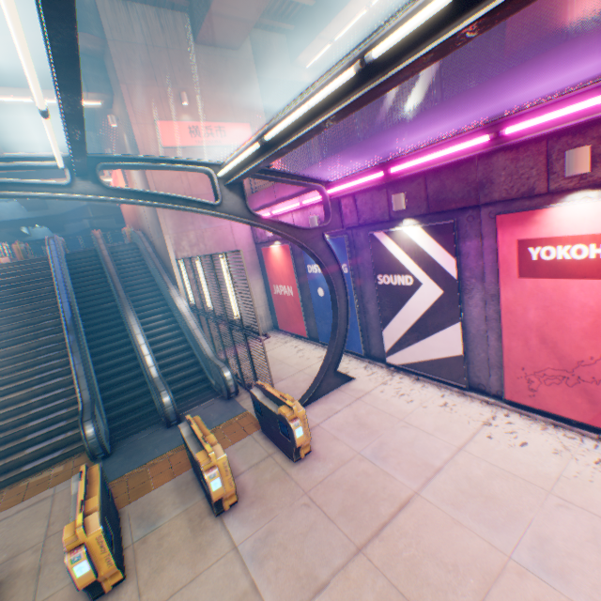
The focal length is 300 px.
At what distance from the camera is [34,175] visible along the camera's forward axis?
2248 centimetres

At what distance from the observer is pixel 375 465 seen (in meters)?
6.35

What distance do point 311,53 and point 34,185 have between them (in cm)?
1614

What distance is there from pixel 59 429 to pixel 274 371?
6924 mm

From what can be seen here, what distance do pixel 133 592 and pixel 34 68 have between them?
7117 millimetres

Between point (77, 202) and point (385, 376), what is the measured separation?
47347mm

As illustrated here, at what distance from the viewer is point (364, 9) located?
524 inches

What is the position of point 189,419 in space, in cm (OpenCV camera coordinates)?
(-253, 270, 684)

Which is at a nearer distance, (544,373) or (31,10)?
(544,373)

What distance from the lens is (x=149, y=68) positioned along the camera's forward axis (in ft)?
41.1

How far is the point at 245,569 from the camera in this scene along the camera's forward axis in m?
4.83

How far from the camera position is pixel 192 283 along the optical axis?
14.2 metres

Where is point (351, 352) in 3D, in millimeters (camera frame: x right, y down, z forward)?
(1992, 2028, 11695)

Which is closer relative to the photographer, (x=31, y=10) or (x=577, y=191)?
(x=577, y=191)

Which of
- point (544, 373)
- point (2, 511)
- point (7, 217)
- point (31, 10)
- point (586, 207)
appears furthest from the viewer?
point (7, 217)

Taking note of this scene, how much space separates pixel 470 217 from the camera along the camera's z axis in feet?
22.2

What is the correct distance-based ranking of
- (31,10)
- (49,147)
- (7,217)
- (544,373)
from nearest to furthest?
(544,373) < (31,10) < (49,147) < (7,217)

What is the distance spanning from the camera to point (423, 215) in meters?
7.68

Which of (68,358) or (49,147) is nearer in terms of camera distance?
(68,358)

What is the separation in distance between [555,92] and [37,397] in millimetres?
15202

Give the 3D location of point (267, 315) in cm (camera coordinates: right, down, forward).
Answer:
(-184, 80, 1656)

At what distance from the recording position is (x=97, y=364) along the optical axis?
1134 cm

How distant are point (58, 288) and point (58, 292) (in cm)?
29
